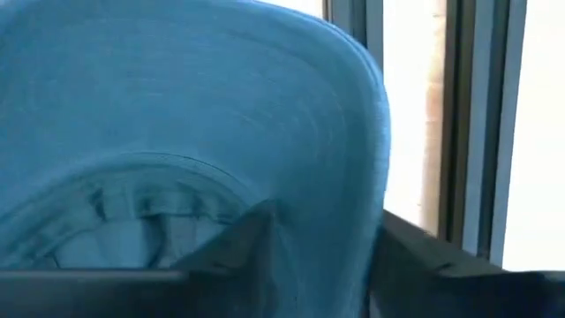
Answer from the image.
Not the pixel distance, the real one: how far is point (257, 96) from point (263, 71)?
0.010 m.
What is the depth value of point (257, 96)?
0.108 m.
Tell me how far it is between point (168, 116) and point (257, 151).
0.044 m.
How far does point (168, 116) lie from the point of view of this shot?
0.124 m.
If you measured straight from point (313, 241) to point (243, 109) with a ruler, what would you get?
0.056 m.
